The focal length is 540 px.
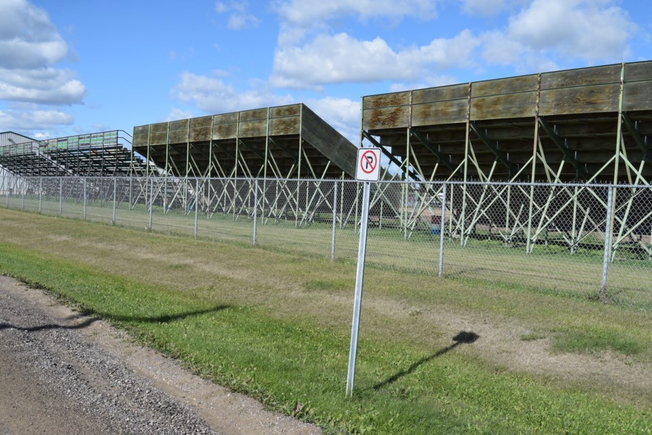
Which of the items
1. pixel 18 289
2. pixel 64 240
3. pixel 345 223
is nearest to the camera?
pixel 18 289

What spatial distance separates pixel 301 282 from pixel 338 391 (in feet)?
16.5

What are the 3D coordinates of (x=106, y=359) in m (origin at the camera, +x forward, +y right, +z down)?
(5.32, -2.15, 1.39)

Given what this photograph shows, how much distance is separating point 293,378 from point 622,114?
519 inches

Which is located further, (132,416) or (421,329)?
(421,329)

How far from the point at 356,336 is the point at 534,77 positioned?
1371cm

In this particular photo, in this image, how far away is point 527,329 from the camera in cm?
680

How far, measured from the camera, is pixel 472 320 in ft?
23.6

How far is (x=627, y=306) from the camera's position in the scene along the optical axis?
8.18 metres

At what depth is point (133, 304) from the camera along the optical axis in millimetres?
7496

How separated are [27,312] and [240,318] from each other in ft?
8.92

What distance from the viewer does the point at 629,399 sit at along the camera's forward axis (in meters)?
4.89

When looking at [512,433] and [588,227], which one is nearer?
[512,433]

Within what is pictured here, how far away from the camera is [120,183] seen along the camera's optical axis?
28359mm

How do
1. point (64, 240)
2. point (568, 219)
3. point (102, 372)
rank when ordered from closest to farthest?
point (102, 372) → point (64, 240) → point (568, 219)

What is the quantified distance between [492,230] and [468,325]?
16.6m

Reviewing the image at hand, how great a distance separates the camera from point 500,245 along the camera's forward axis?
17406 millimetres

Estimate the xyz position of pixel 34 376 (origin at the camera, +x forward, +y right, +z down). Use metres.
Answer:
(4.75, -2.55, 1.39)

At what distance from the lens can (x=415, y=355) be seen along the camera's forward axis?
5.86m

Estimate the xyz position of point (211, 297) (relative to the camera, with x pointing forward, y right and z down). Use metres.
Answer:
(8.43, -1.78, 1.24)

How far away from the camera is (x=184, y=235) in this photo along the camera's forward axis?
54.4ft

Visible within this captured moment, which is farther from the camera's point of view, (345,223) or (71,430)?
(345,223)

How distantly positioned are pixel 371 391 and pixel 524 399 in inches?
51.8
